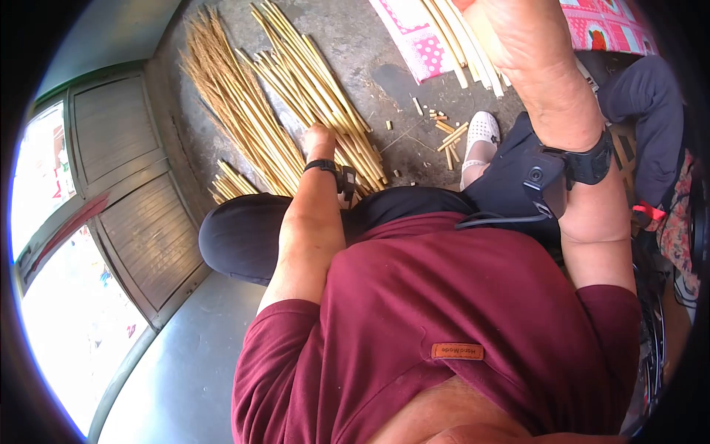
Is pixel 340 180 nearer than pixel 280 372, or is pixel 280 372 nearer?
pixel 280 372

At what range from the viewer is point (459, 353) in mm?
128

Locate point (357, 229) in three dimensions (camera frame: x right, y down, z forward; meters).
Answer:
(-0.005, 0.012, 0.370)

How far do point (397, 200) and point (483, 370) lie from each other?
0.951 ft

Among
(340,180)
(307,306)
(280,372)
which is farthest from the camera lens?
(340,180)

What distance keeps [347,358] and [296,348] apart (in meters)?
0.047

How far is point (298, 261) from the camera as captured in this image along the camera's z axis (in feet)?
0.792

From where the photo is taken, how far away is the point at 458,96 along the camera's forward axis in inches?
19.51

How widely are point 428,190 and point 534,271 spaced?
8.95 inches

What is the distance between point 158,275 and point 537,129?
1.079 m

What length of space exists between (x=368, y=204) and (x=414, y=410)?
32.3cm

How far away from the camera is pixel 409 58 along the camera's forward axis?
9.29 inches

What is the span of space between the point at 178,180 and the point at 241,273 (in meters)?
0.751

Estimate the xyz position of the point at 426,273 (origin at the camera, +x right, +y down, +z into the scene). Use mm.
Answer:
(56, 44, 186)

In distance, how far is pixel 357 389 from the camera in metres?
0.121

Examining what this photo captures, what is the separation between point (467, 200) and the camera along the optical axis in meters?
0.355

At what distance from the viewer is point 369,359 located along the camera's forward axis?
13.7cm

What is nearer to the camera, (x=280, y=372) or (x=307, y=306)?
(x=280, y=372)

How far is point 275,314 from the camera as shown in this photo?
0.183 metres

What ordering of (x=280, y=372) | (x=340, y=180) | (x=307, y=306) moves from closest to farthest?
1. (x=280, y=372)
2. (x=307, y=306)
3. (x=340, y=180)

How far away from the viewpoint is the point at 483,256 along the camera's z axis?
0.618ft

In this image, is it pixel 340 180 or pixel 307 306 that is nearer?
pixel 307 306

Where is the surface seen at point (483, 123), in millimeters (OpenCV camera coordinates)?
(317, -254, 484)
